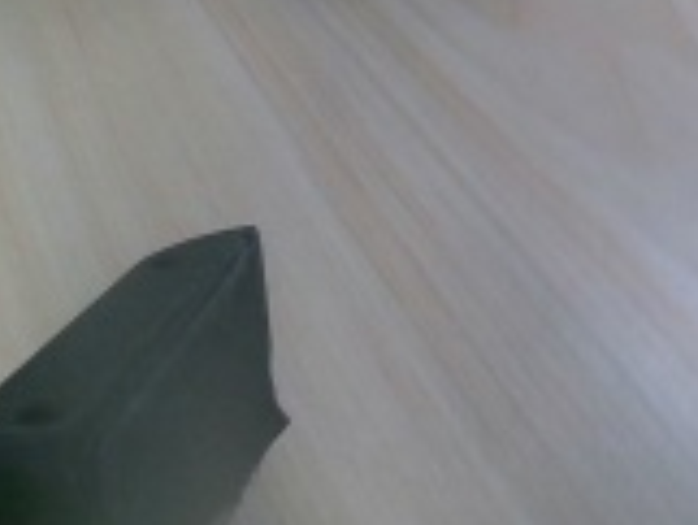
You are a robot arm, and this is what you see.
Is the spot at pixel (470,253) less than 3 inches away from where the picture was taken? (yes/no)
no
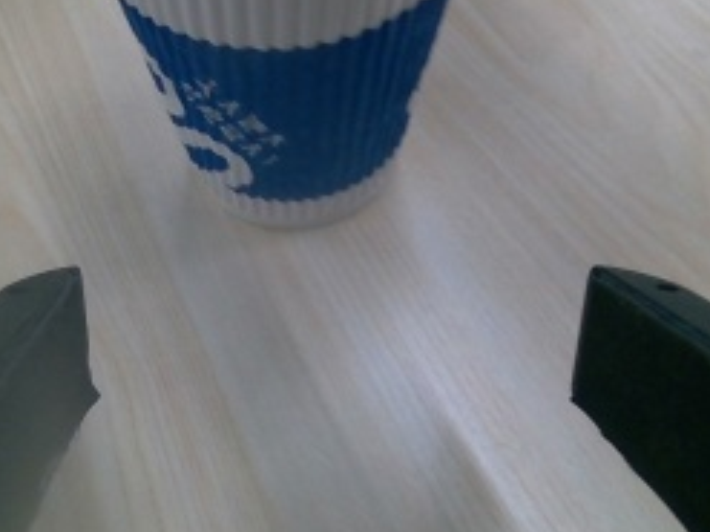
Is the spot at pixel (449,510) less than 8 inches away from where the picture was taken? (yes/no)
yes
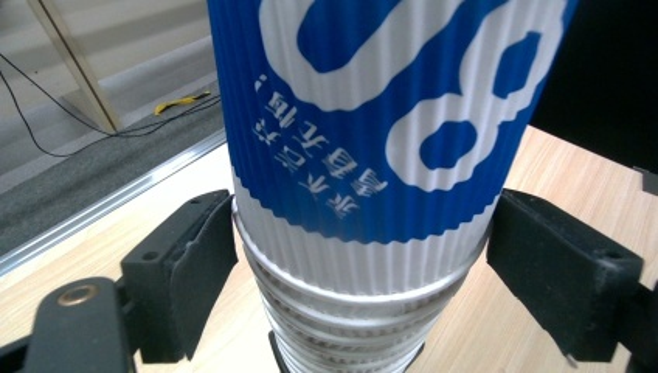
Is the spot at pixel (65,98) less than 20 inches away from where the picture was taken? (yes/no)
no
